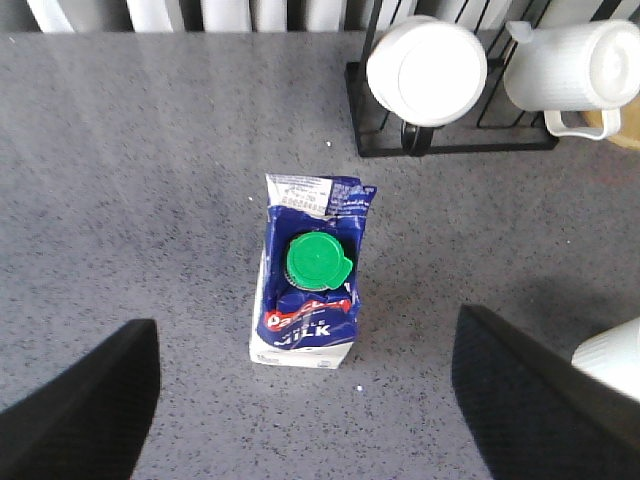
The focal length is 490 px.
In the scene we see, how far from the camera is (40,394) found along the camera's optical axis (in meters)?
0.076

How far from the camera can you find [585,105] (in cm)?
44.1

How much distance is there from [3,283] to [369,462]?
0.360 m

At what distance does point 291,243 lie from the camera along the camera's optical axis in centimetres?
27.9

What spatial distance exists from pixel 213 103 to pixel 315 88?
122mm

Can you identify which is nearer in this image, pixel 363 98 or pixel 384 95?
pixel 384 95

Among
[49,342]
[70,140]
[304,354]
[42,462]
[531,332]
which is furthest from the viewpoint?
[70,140]

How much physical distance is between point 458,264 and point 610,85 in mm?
209

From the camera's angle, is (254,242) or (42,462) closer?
(42,462)

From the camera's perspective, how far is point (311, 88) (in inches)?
23.13

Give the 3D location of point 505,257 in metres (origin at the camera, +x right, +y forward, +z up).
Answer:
(0.189, 0.505, -0.041)

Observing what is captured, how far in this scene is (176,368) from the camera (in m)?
0.427

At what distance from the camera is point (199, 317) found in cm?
45.0

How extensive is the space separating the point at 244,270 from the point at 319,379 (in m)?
0.124

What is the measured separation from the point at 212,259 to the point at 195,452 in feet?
0.552

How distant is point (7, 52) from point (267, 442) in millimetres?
519

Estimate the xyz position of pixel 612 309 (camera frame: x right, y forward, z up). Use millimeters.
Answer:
(285, 484, -90)

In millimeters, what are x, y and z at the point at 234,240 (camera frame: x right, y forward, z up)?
(-86, 488, -23)

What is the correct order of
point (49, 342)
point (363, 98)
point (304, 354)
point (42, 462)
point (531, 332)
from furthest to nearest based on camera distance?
point (363, 98) > point (531, 332) > point (49, 342) > point (304, 354) > point (42, 462)

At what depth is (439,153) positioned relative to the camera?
22.01 inches

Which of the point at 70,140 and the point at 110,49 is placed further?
the point at 110,49

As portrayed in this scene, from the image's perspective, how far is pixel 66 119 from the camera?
535mm

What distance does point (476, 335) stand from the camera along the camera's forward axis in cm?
10.0
